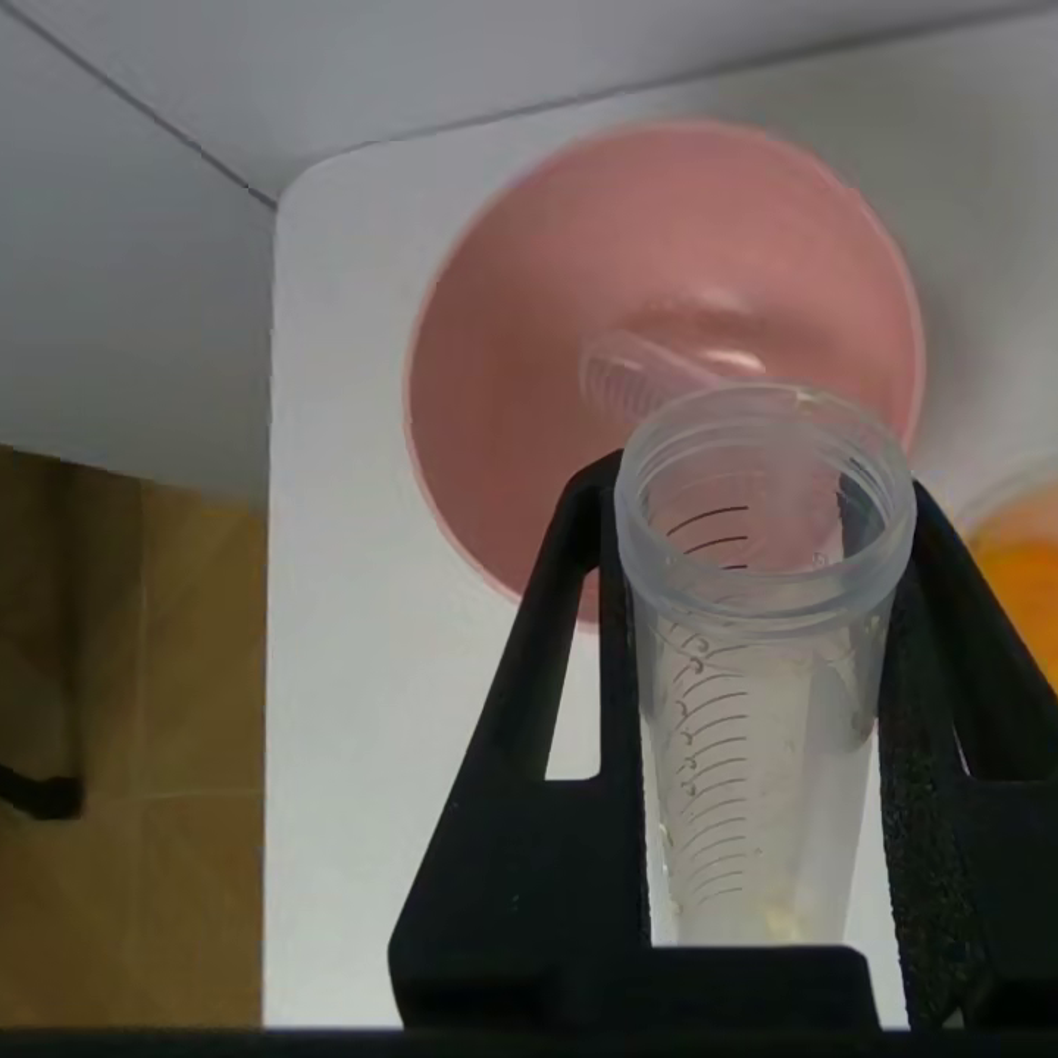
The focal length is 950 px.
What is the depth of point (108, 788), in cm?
125.8
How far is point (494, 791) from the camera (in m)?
0.077
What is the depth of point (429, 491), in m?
0.278
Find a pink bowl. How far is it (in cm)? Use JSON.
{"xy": [681, 232], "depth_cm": 31.6}
